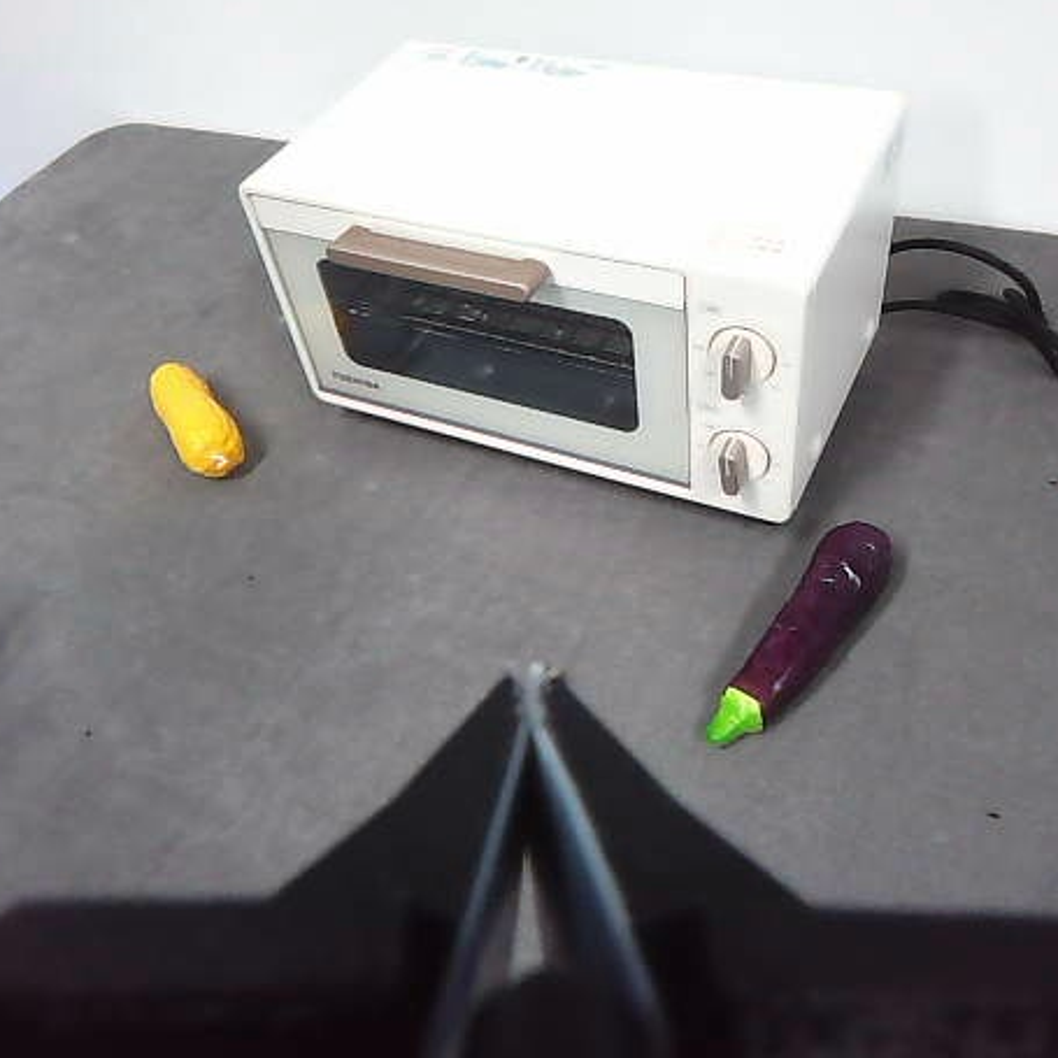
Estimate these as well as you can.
is the oven thinner than 10 cm across
(yes/no)

no

Give me the longest visible dimension of the oven. In centimetres, please. Number only.

41.0

